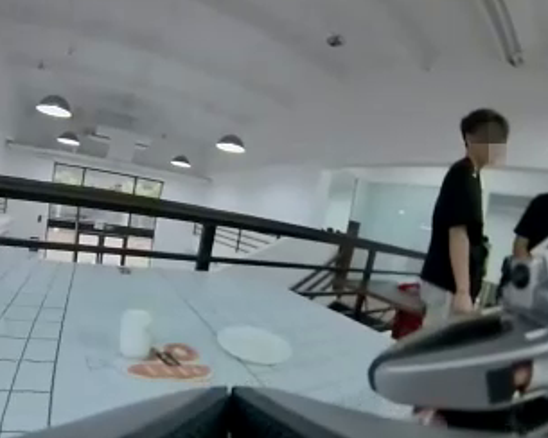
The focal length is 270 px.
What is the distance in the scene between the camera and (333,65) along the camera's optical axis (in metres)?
3.765

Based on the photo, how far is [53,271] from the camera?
0.587m

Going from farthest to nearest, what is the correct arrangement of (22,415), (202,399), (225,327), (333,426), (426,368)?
(225,327)
(22,415)
(426,368)
(202,399)
(333,426)

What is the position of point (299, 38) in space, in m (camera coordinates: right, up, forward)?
(0.394, 2.381, 3.335)

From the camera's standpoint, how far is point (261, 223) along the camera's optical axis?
128.9 centimetres

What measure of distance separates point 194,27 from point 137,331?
3.983 meters

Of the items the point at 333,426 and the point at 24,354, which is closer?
the point at 333,426

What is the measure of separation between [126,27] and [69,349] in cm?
418.8

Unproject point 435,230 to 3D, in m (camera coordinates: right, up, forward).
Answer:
(0.766, -0.041, 1.229)

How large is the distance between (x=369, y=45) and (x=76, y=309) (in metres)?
4.104

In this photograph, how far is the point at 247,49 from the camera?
3589mm

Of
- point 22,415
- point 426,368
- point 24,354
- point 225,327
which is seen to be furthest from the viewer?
point 225,327

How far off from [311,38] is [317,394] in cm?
397.3

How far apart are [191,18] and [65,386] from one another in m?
3.991

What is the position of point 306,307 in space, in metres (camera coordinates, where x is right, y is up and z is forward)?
(0.108, -0.281, 0.840)

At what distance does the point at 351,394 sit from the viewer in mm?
392

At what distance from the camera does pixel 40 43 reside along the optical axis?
2.786 m

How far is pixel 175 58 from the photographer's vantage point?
365.5 centimetres

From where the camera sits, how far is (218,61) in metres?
3.810

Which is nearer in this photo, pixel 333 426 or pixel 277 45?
pixel 333 426

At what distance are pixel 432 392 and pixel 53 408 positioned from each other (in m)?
0.349

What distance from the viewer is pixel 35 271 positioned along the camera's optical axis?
55.0 centimetres

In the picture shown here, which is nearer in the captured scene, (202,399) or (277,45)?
(202,399)
